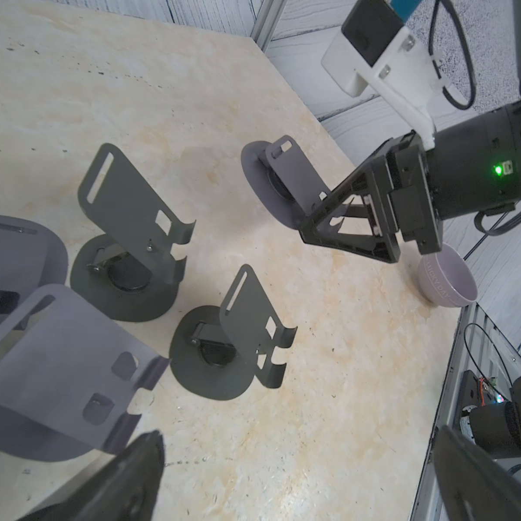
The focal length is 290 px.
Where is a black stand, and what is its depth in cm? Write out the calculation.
Position in the image: (202, 355)
Edge pixels: (187, 389), (275, 313)
Apparent size = sqrt((275 - 187)^2 + (389 - 313)^2) = 116 px
Real size ≈ 9.5 cm
Distance = focal length * real size / apparent size = 290 * 9.5 / 116 = 23.8 cm
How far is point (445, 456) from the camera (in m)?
0.086
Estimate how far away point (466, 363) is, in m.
0.504
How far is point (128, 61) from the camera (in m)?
0.388
